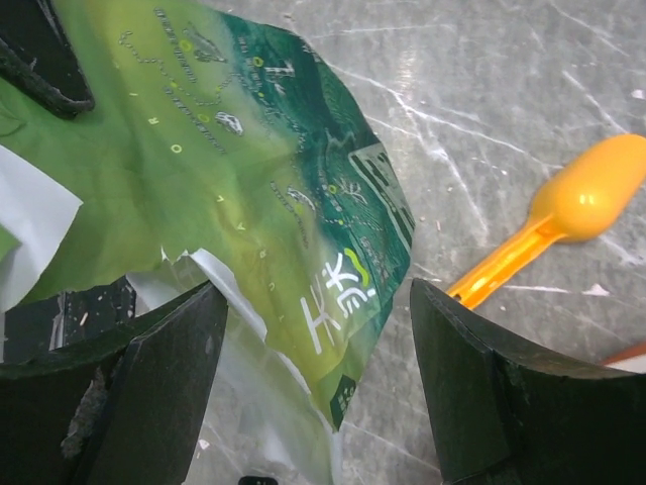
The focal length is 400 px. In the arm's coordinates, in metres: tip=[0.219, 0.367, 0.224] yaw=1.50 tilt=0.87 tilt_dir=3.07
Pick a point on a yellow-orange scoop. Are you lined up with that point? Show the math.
Yellow-orange scoop: pixel (586, 196)
Going straight down, the gripper lands at: (316, 289)
Error right in the image ~ 0.208 m
Error up in the image ~ 0.052 m
Image right, in the arm's axes = (cos(yaw), sin(yaw)) = (cos(1.50), sin(1.50)) = (0.071, 0.997)
Image up, in the arm's axes = (-sin(yaw), cos(yaw)) = (-0.997, 0.071)
Move = error right * image right + error up * image up = 0.208 * (0.071, 0.997) + 0.052 * (-0.997, 0.071) = (-0.037, 0.211) m
Goal = tip + move = (0.219, 0.367) + (-0.037, 0.211) = (0.182, 0.578) m
Length of the move = sqrt((-0.037)**2 + 0.211**2) = 0.214 m
Lined up (within 0.02 m)? 0.214 >= 0.02, so no
